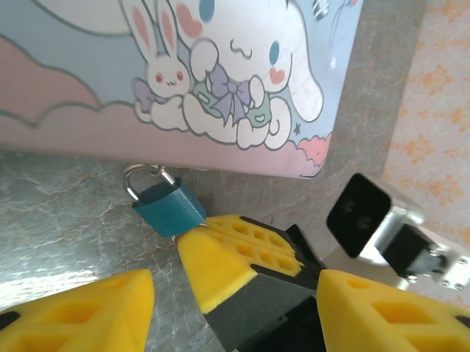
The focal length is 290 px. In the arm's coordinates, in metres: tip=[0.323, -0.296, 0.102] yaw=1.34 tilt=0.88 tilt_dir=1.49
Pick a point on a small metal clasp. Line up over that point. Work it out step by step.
Small metal clasp: at (131, 170)
Going straight down, the gripper lands at: (103, 209)
Gap right in the picture ≈ 0.018 m
Gap up in the picture ≈ 0.016 m
Picture right, in the arm's axes = (cos(yaw), sin(yaw)) = (cos(1.34), sin(1.34)) = (0.229, 0.973)
Picture up, in the arm's axes = (-sin(yaw), cos(yaw)) = (-0.973, 0.229)
Move = gap right × picture right + gap up × picture up = 0.018 × (0.229, 0.973) + 0.016 × (-0.973, 0.229) = (-0.011, 0.021) m
Goal = tip + move = (0.323, -0.296) + (-0.011, 0.021) = (0.312, -0.275) m
Distance to move = √((-0.011)² + 0.021²) = 0.024 m
Already lined up (within 0.02 m)? 0.024 ≥ 0.02, so no
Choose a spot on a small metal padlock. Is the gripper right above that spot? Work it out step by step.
Small metal padlock: at (169, 205)
Going straight down, the gripper lands at: (103, 209)
Gap right in the picture ≈ 0.010 m
Gap up in the picture ≈ 0.012 m
Picture right, in the arm's axes = (cos(yaw), sin(yaw)) = (cos(1.34), sin(1.34)) = (0.229, 0.973)
Picture up, in the arm's axes = (-sin(yaw), cos(yaw)) = (-0.973, 0.229)
Move = gap right × picture right + gap up × picture up = 0.010 × (0.229, 0.973) + 0.012 × (-0.973, 0.229) = (-0.009, 0.012) m
Goal = tip + move = (0.323, -0.296) + (-0.009, 0.012) = (0.314, -0.284) m
Distance to move = √((-0.009)² + 0.012²) = 0.015 m
Lined up (within 0.02 m)? 0.015 < 0.02, so yes
